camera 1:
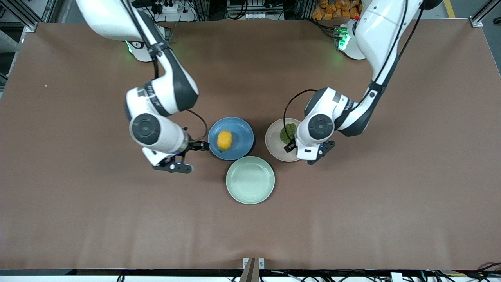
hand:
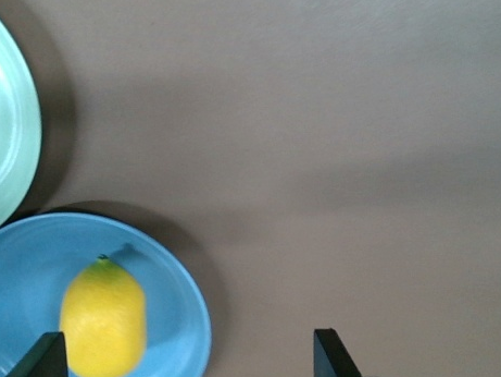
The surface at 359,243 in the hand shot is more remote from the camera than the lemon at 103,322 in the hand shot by 46 mm.
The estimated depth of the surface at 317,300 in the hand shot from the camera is 338 mm.
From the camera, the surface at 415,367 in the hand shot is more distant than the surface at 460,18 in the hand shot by 88 mm.
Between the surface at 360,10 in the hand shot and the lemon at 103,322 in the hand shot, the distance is 264 mm.
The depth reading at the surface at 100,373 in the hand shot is 282 mm.
